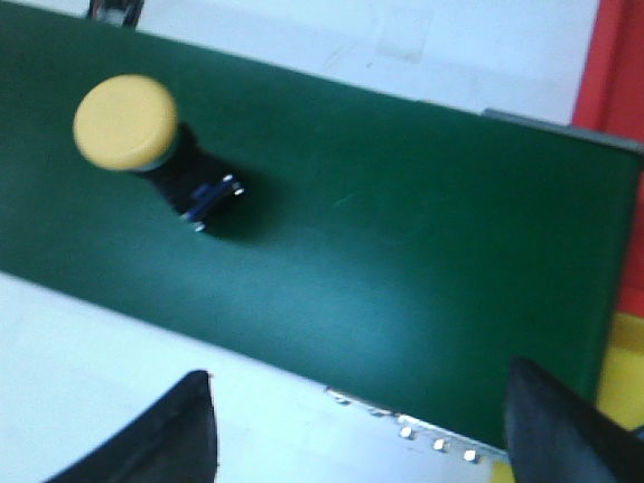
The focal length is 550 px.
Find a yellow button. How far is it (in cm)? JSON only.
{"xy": [127, 117], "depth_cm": 20.5}
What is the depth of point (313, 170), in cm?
26.8
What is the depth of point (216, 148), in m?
0.275
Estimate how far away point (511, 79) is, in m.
0.347
